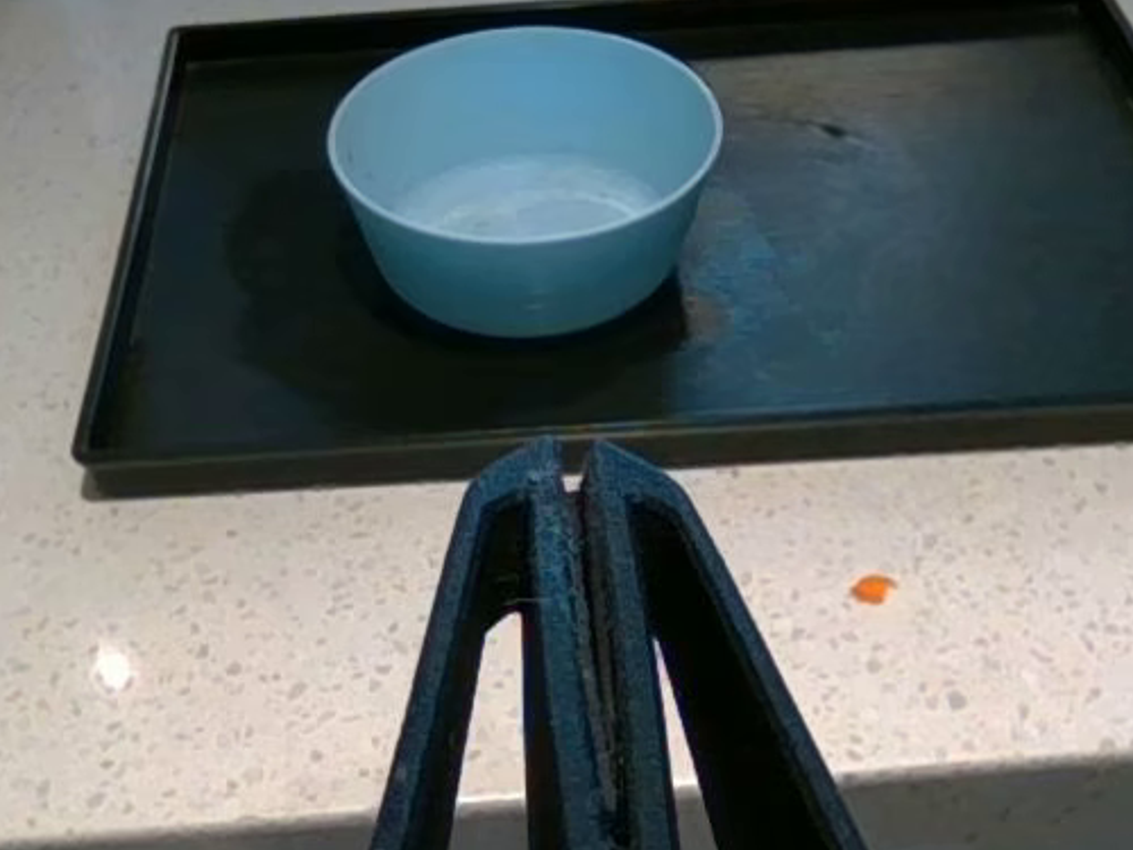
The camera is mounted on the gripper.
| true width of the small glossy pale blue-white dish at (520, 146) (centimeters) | 11 |
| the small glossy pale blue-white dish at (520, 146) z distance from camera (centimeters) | 50 |
